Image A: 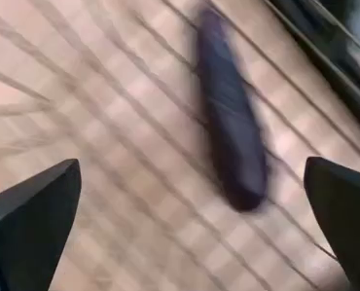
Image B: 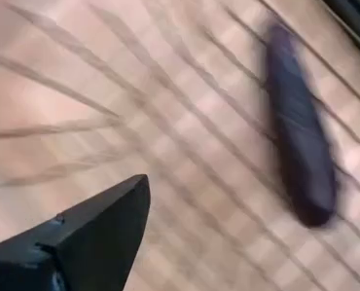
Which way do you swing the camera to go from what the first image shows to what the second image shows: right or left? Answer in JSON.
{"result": "left"}

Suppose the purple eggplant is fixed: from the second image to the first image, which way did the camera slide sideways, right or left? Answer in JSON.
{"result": "right"}

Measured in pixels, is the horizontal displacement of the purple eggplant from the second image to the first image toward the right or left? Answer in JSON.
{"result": "left"}

